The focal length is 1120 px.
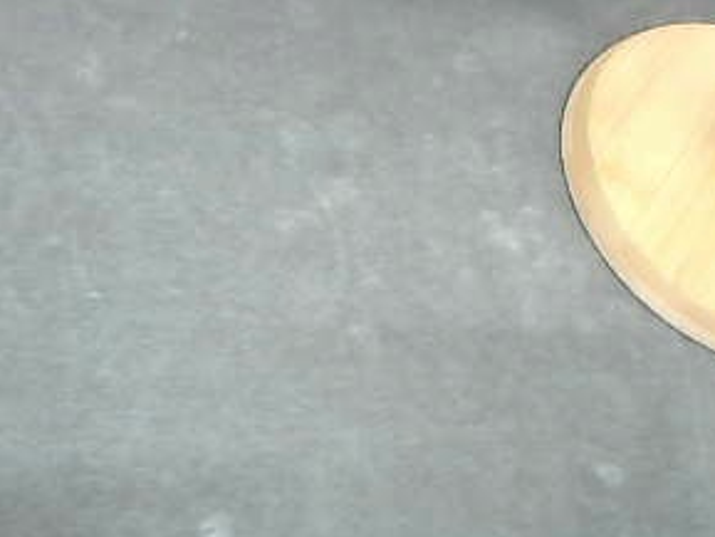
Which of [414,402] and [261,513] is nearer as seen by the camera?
[261,513]

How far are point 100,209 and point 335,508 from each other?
0.377ft

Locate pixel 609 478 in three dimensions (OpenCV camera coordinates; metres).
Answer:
(0.079, 0.066, 0.346)

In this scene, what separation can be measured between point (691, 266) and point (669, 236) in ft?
0.044

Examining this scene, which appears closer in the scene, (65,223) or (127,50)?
(65,223)

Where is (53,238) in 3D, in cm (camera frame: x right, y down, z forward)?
(-8.8, -0.8, 33.9)

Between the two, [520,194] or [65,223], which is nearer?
[65,223]

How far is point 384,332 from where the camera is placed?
352mm

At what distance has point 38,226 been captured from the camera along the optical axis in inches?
13.39

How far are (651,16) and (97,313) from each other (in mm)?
266

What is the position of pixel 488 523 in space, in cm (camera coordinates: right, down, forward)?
(3.9, 7.6, 32.7)

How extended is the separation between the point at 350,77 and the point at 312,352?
111 millimetres

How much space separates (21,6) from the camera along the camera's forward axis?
380 millimetres

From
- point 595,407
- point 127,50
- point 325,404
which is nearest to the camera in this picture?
point 325,404

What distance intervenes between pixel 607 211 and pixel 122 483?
18.9cm

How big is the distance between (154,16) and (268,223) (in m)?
0.086

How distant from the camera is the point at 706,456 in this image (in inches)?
14.15

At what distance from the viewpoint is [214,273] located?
0.347m

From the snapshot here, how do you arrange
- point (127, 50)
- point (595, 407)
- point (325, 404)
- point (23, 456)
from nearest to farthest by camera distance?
point (23, 456)
point (325, 404)
point (595, 407)
point (127, 50)

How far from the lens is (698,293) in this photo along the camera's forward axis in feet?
1.241

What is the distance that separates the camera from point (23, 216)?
1.117ft

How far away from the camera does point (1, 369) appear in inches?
12.37

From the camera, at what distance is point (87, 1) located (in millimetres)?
388
